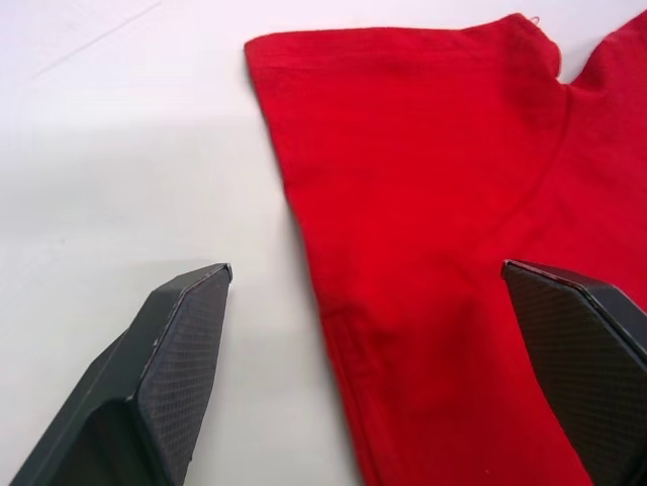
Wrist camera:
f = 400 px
Input: Depth check: which is nearer the camera, pixel 371,230 or pixel 112,44?
Output: Pixel 371,230, by the look of it.
Input: What's the camera depth reading for pixel 543,175?
Output: Somewhere near 13 cm.
Input: Is pixel 467,239 less than 8 cm from the camera? (yes/no)
Output: no
